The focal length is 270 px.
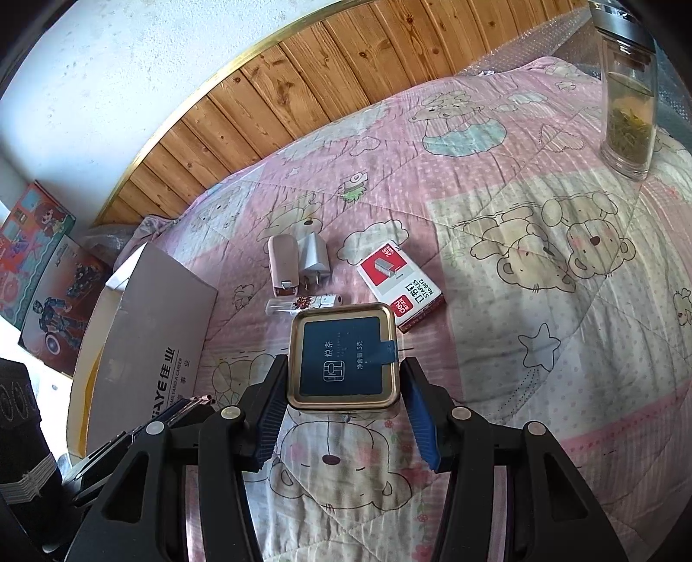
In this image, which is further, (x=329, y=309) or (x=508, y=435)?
(x=329, y=309)

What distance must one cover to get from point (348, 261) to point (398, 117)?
11.25 inches

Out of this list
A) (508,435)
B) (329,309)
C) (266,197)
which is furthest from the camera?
(266,197)

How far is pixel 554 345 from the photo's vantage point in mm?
123

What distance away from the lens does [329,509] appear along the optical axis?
0.450 feet

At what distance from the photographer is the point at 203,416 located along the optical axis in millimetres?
124

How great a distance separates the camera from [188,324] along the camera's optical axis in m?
0.27

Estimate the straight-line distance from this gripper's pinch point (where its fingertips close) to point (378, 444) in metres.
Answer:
0.07

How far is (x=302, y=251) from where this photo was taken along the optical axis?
0.25 meters

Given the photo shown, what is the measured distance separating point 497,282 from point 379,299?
86 mm

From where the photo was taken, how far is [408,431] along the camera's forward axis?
0.15 m

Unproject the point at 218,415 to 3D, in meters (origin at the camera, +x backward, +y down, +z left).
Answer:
(-0.073, 0.040, 0.042)

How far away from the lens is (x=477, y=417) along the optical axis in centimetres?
7.1

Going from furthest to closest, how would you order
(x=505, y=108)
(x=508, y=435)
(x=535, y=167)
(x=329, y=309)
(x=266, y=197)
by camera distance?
1. (x=266, y=197)
2. (x=505, y=108)
3. (x=535, y=167)
4. (x=329, y=309)
5. (x=508, y=435)

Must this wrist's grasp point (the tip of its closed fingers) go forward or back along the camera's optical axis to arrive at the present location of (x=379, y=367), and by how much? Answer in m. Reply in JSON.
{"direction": "back", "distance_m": 0.026}

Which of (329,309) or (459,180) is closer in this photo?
(329,309)

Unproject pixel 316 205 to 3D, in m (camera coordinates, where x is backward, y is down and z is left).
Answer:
(-0.317, -0.108, 0.037)

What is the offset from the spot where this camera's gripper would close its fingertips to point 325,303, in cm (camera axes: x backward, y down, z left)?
(-8.7, -2.8, 1.7)

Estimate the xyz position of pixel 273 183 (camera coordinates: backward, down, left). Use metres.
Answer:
(-0.420, -0.189, 0.126)

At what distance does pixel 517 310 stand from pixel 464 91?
40.2 centimetres

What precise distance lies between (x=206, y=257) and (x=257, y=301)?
0.667 ft

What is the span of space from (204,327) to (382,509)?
279 millimetres

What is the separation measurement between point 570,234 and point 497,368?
0.12 metres

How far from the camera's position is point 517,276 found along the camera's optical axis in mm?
157

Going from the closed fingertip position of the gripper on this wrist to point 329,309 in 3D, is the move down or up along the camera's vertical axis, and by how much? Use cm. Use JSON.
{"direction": "up", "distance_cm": 2.9}

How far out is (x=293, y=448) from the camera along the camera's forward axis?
0.570ft

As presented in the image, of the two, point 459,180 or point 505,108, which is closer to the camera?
point 459,180
